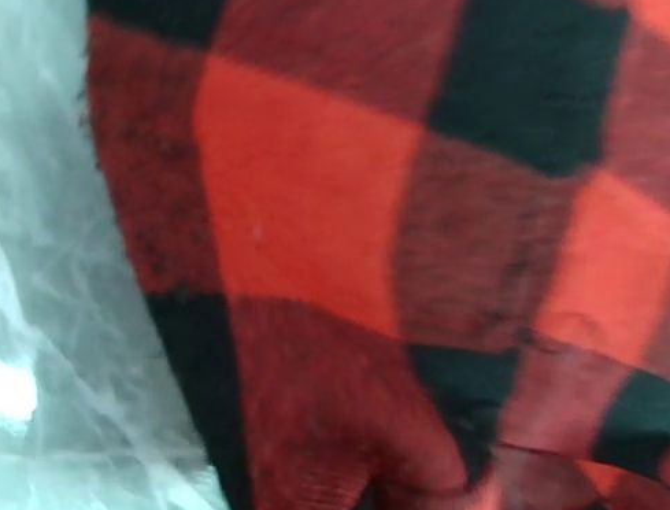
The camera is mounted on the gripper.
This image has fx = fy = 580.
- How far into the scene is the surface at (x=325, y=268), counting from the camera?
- 9.7 centimeters
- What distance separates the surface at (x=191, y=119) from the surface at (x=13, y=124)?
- 2.9 centimeters
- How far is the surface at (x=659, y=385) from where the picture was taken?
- 13.3 centimeters
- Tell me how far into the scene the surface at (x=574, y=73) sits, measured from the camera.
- 10.1 centimeters
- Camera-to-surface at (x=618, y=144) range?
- 10.8 centimeters
